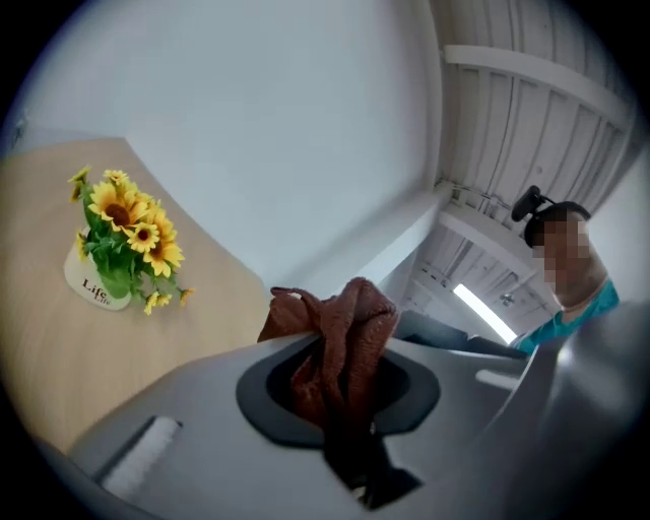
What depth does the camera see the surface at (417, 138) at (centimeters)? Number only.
95.0
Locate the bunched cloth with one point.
(340, 340)
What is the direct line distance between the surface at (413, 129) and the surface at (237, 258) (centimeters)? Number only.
152.1
